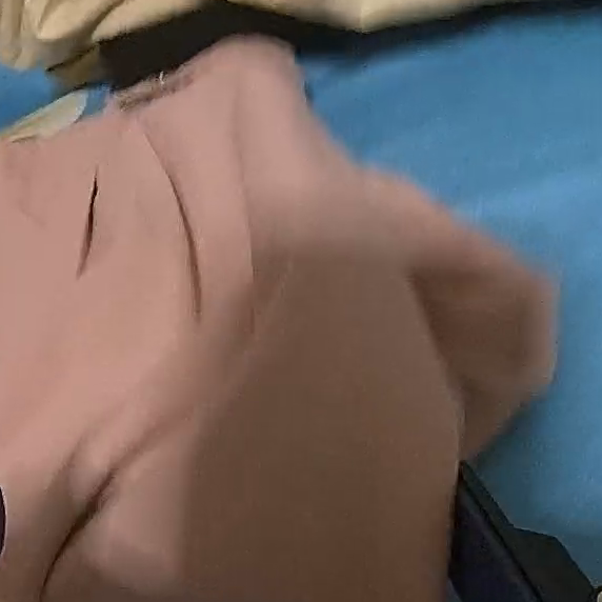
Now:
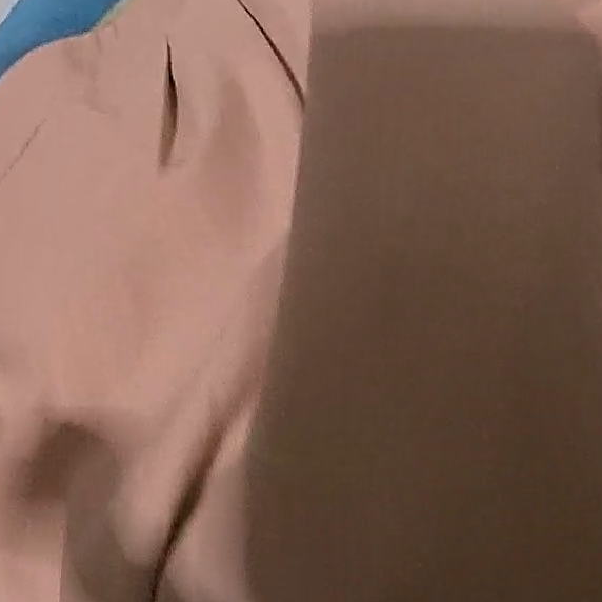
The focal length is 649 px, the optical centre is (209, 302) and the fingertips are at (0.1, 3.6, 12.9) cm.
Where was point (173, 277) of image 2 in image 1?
[69, 368]
